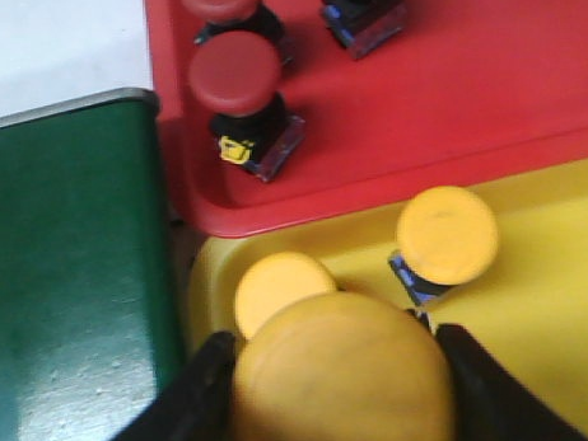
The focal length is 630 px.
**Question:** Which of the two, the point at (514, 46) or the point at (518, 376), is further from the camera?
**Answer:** the point at (514, 46)

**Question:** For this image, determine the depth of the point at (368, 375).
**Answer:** 3.6 inches

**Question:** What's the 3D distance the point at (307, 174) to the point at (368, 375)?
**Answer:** 9.3 inches

